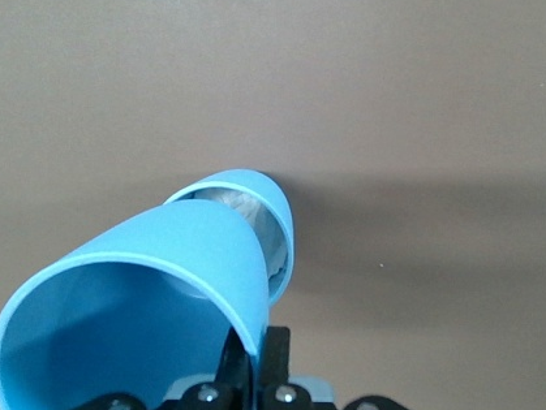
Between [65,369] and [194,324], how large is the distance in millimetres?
71

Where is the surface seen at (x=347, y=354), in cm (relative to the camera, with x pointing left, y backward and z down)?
(-5.7, -39.0, 11.4)

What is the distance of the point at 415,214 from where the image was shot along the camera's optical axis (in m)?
0.359

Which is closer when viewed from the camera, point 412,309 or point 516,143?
point 516,143

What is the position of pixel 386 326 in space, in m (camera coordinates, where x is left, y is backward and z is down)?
(-0.085, -0.381, 0.091)

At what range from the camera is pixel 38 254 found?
394mm

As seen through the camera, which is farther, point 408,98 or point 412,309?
point 412,309

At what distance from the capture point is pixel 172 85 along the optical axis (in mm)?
353

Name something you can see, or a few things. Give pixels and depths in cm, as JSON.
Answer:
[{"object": "light-blue cup", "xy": [137, 305], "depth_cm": 22.8}]

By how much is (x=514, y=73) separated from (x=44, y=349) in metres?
0.317

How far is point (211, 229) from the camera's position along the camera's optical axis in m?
0.181

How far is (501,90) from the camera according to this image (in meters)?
0.332

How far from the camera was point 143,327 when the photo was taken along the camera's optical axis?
0.222m

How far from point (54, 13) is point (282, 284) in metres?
0.246

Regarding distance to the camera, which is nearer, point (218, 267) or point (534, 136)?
point (218, 267)

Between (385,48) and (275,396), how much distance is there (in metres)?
0.272

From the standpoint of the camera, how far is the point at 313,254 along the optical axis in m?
0.373

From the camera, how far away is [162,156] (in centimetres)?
36.6
